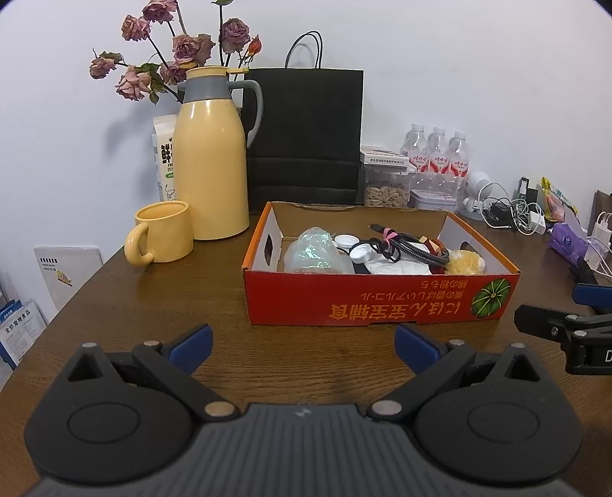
Measured from the camera, pixel (515, 180) sits behind pixel (187, 401) by 64 centimetres.
Pixel (367, 363) has a depth from the camera of 26 centimetres.
As the crow flies, pixel (134, 142) to pixel (515, 180) is 114 centimetres.
Taking pixel (320, 368) as the reference, pixel (454, 247) is farther away by 19 centimetres.
Depth-wise, of pixel (134, 142) and pixel (74, 308), the nearer is pixel (74, 308).
In the real scene, pixel (320, 368) and pixel (454, 247) are separated by 33 centimetres, point to point.
